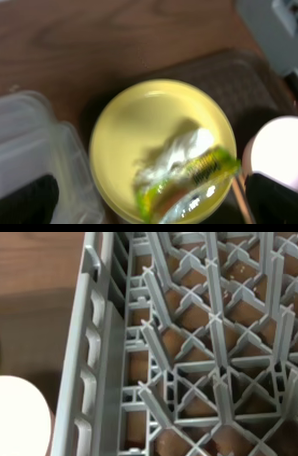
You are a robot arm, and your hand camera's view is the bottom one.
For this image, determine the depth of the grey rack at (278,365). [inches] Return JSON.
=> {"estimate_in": 12.3}
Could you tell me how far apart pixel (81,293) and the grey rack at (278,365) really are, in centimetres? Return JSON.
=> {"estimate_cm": 18.5}
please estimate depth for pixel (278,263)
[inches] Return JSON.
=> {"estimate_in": 11.0}
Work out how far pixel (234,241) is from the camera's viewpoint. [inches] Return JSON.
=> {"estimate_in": 16.1}
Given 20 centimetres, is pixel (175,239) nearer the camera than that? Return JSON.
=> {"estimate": false}
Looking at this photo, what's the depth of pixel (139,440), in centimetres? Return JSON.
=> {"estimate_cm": 31.8}
